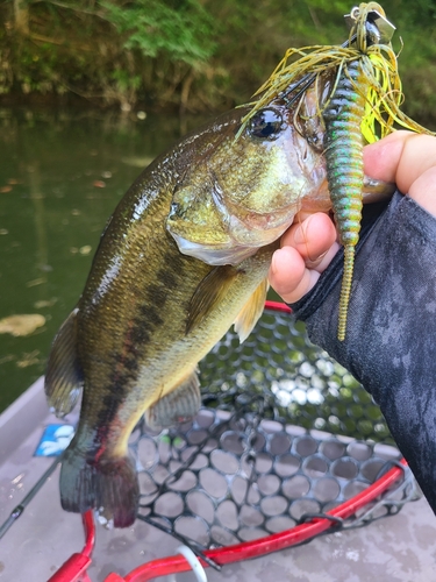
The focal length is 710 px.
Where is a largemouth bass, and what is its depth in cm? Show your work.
Location: (174, 286)
Opposite edges: (63, 506), (307, 94)
Apparent size = sqrt((307 - 63)^2 + (506 - 94)^2) = 479 px
Real size: about 36.2 cm
Depth = focal length * real size / apparent size = 710 * 36.2 / 479 = 53.7 cm
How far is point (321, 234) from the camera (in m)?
0.471
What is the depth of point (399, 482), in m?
0.614
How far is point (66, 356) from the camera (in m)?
0.589
